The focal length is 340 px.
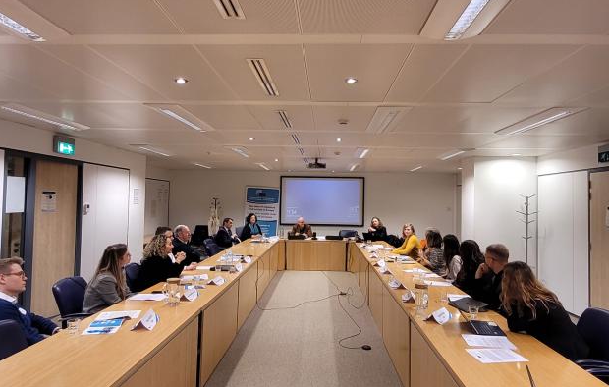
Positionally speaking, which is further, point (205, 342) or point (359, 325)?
point (359, 325)

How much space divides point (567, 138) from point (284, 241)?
219 inches

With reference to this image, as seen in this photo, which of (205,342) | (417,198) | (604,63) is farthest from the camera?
(417,198)

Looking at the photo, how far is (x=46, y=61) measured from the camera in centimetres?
237

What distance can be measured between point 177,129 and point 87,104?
120cm

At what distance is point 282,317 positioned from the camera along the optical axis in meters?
4.67

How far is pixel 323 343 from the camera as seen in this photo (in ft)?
12.6

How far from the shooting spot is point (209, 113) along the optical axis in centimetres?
371

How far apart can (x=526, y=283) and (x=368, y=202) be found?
821cm

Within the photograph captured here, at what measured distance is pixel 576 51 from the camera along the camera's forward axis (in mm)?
2085

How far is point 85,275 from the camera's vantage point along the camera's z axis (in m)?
5.44

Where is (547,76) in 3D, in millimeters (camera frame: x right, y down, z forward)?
(1764, -852, 2489)

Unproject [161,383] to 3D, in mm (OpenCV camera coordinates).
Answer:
(-819, 1090, 1977)

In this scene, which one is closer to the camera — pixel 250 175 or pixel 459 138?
pixel 459 138

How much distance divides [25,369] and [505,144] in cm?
595

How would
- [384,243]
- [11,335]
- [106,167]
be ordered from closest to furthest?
[11,335]
[106,167]
[384,243]

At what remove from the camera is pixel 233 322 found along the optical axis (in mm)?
3709

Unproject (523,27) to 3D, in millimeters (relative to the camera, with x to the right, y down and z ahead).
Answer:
(1155, -880, 1813)

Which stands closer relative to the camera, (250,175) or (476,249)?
(476,249)

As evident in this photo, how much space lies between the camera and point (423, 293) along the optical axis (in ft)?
8.78

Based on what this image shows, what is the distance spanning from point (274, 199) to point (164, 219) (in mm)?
3431

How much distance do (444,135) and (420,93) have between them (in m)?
1.91

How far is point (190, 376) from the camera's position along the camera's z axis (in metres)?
2.47
